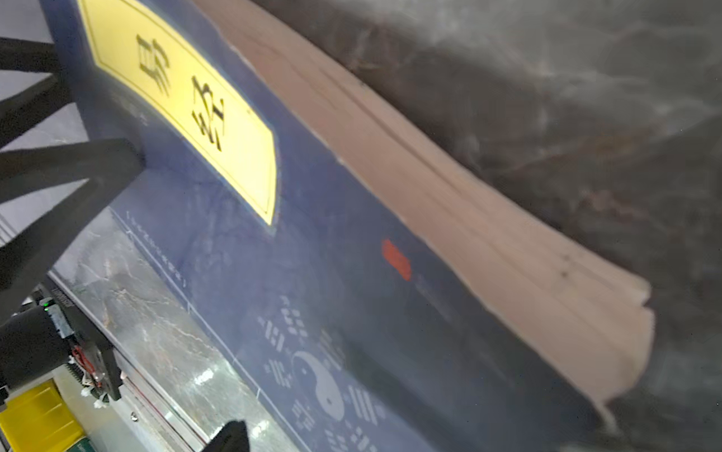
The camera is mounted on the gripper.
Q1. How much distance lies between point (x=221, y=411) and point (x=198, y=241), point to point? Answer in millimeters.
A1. ~126 mm

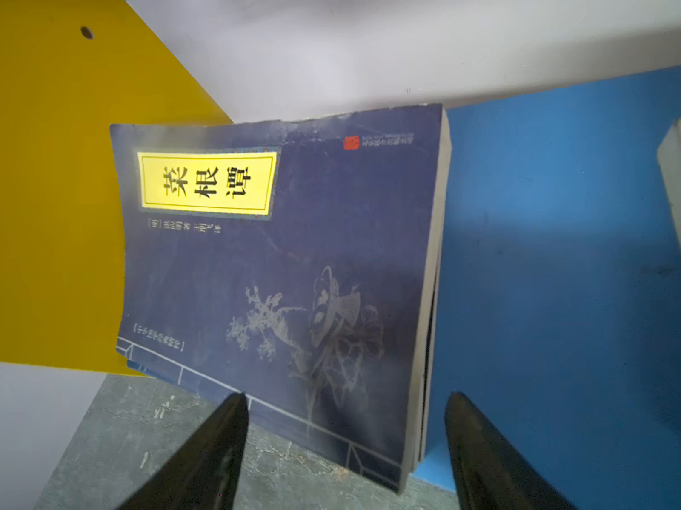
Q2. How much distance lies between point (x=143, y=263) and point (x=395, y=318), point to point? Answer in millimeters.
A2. ~158 mm

